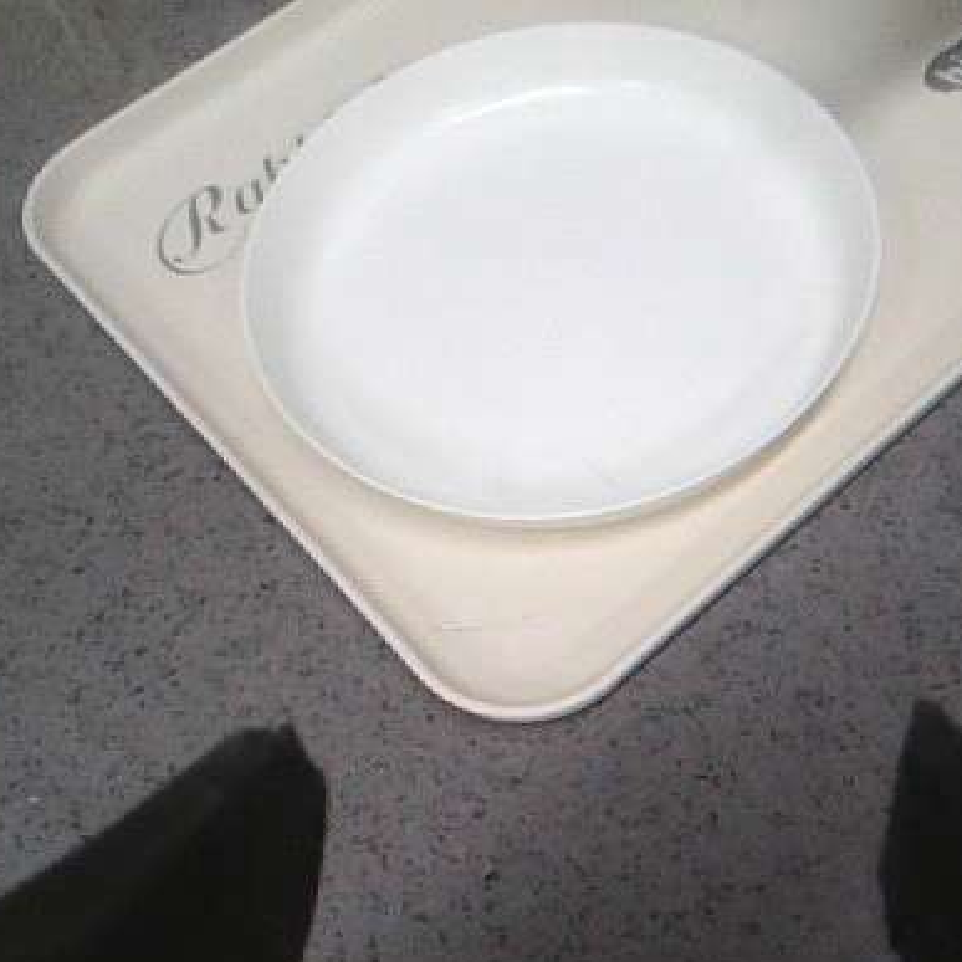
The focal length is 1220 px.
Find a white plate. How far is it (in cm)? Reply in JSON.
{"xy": [560, 272], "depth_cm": 37.0}
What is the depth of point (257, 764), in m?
0.102
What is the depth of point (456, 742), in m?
0.303
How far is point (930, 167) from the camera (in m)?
0.376
